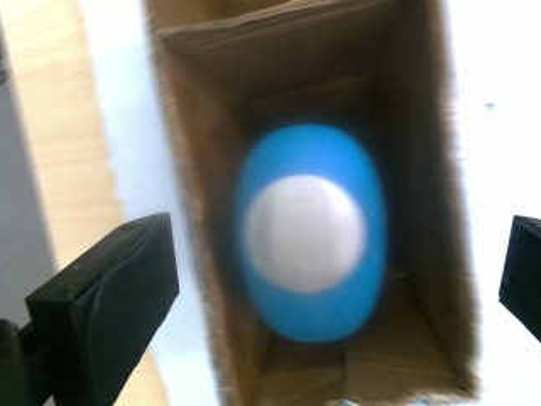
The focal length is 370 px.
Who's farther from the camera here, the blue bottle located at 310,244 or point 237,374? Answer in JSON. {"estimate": "point 237,374"}
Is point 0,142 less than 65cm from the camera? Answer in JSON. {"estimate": false}
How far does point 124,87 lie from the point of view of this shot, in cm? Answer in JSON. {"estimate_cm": 31}
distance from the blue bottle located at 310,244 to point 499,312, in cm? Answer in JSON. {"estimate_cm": 26}
